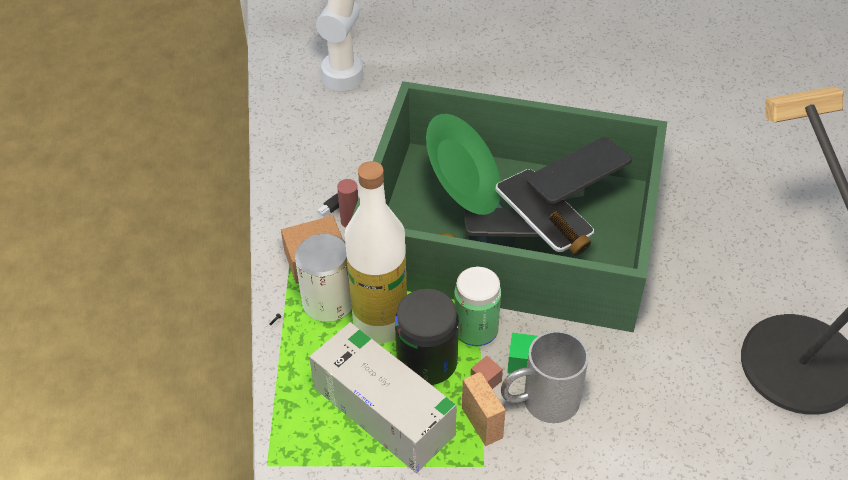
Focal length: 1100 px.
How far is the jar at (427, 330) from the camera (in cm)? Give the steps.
True size ≈ 12.1 cm
Edge pixels: (427, 289), (427, 380)
Apparent size = 380 − 289 = 91 px
Distance = focal length × true size ÷ apparent size = 1100 × 12.1 ÷ 91 = 146.3 cm
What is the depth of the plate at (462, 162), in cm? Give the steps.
True size ≈ 15.7 cm
Edge pixels: (436, 116), (490, 211)
Apparent size = √((490 − 436)² + (211 − 116)²) = 109 px
Distance = focal length × true size ÷ apparent size = 1100 × 15.7 ÷ 109 = 158.4 cm
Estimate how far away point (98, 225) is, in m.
2.71
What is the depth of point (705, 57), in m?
1.88
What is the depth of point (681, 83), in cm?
183.9
